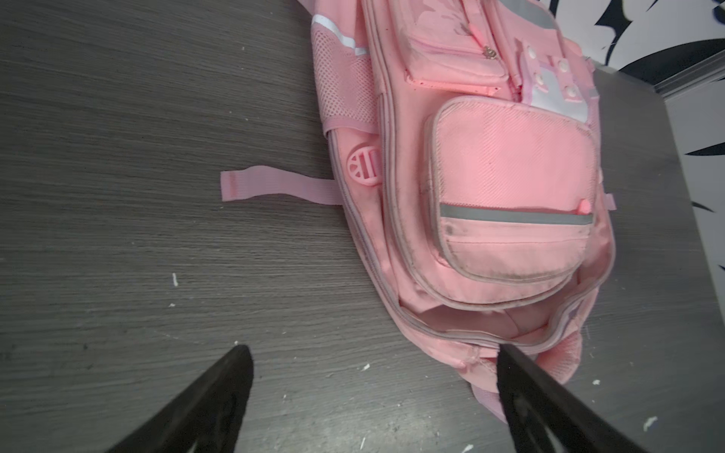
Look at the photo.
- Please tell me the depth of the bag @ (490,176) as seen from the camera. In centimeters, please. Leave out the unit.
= 21.8
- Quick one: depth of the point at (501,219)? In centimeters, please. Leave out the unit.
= 22.0
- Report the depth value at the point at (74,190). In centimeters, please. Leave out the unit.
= 19.0
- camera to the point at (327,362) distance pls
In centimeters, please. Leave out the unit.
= 22.5
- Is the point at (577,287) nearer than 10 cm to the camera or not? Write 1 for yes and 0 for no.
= 0
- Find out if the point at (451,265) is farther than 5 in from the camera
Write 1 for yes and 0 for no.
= 1
